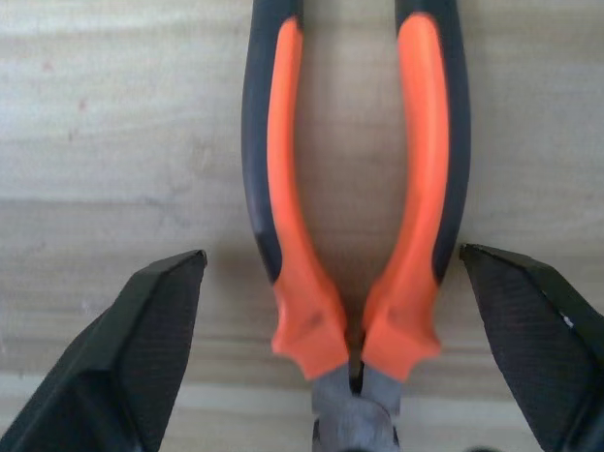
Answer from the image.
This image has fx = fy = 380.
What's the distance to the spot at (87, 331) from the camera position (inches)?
Close to 2.7 in.
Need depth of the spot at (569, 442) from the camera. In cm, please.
Estimated at 6.6 cm.
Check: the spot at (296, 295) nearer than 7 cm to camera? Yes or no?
no
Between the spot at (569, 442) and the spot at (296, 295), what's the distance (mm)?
Somewhere around 59 mm.
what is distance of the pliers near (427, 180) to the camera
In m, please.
Depth: 0.086 m.
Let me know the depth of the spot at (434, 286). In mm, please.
It's 91 mm away.
